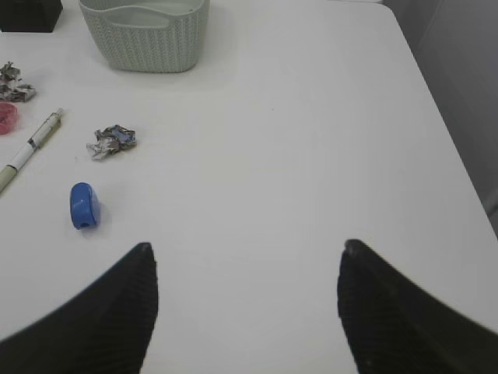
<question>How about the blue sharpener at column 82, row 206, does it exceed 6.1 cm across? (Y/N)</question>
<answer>N</answer>
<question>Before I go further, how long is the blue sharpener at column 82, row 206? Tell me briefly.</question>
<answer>Probably 4.3 cm.</answer>
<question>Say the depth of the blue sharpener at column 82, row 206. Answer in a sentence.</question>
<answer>It's 34.8 cm away.</answer>
